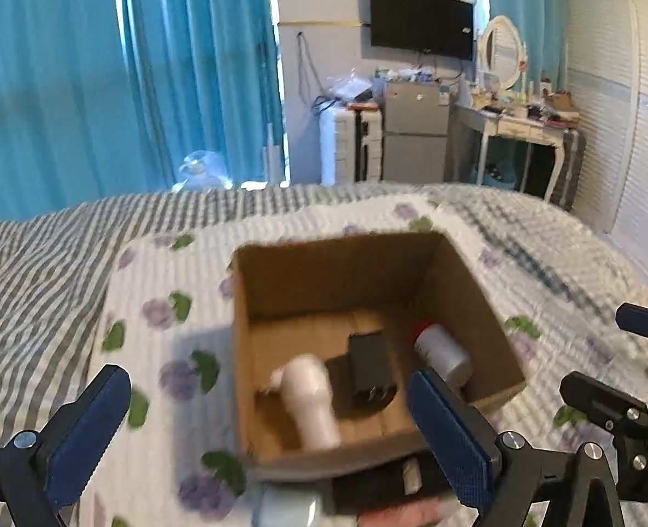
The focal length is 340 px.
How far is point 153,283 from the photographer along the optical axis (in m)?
0.386

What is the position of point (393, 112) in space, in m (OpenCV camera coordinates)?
(0.401, -0.808, 1.675)

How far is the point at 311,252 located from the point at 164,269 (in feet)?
0.723

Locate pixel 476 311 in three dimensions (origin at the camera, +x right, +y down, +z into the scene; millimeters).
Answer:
(145, 43, 292)

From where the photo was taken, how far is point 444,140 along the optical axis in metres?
1.810

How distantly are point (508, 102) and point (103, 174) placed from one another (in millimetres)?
2409

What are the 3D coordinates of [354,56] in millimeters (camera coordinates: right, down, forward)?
(237, -1277, 1807)

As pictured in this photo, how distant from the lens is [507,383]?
0.796 feet

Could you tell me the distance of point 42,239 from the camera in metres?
0.449

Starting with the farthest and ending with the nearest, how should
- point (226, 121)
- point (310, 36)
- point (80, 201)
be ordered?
1. point (226, 121)
2. point (310, 36)
3. point (80, 201)

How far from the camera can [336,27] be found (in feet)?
5.565

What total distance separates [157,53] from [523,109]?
2.382 m

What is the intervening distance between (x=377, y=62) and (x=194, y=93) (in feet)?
3.870

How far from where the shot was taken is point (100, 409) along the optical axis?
0.071 metres

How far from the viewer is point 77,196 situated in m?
1.146

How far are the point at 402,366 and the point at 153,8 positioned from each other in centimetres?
232.5

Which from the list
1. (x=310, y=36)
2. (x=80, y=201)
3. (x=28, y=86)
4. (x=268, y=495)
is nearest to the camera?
(x=268, y=495)

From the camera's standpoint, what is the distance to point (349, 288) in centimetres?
36.4

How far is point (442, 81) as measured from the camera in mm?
1913

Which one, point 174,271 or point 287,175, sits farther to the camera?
point 287,175

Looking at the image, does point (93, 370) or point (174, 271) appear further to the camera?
point (174, 271)

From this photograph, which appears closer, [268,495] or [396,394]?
[268,495]

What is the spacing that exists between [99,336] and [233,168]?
2042 mm
